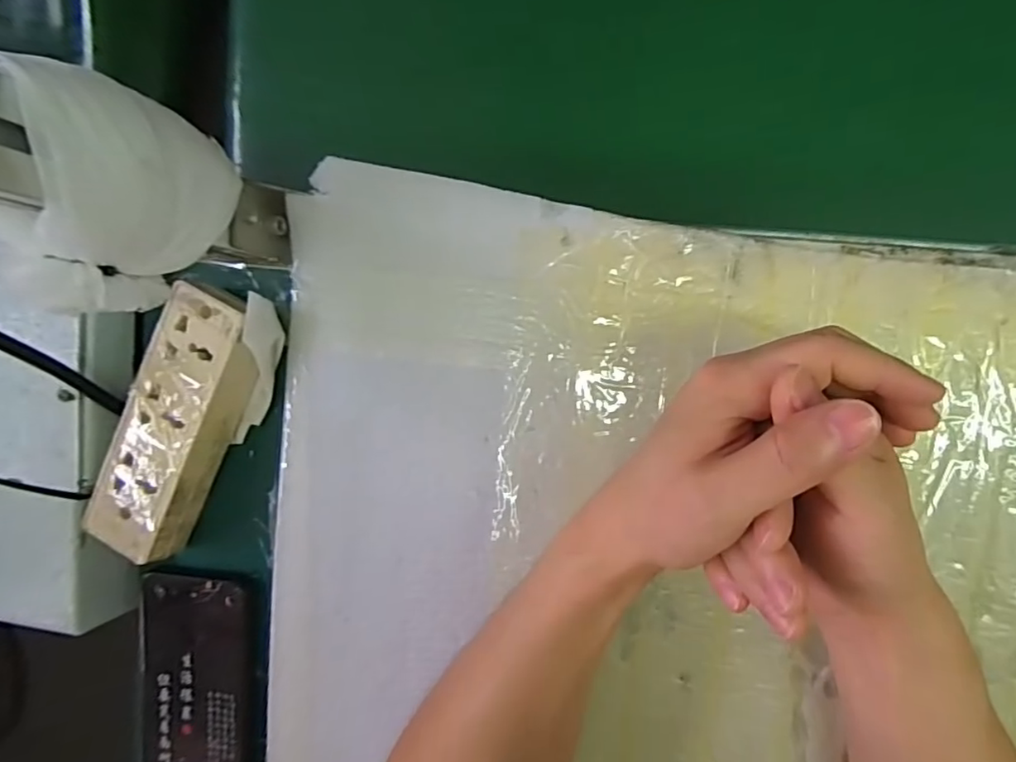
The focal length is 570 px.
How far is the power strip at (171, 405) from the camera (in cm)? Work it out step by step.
Edges: (231, 298), (128, 560)
Actual size ≈ 17.3 cm
Size in pixels = √((231 - 128)² + (560 - 298)²) = 282 px
Depth = focal length · actual size / size in pixels = 570 · 17.3 / 282 = 35.0 cm
